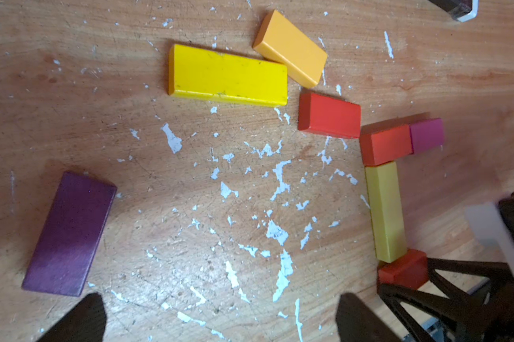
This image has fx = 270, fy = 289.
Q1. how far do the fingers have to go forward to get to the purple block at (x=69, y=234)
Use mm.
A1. It's 47 mm.

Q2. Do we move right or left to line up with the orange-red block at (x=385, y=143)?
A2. It's right for the orange-red block at (x=385, y=143).

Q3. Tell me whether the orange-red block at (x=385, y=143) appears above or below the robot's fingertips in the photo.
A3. In the photo, the orange-red block at (x=385, y=143) is above the robot's fingertips.

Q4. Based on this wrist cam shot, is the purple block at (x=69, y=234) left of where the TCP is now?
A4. Yes.

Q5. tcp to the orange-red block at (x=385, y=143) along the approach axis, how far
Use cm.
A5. About 17.0 cm along the axis.

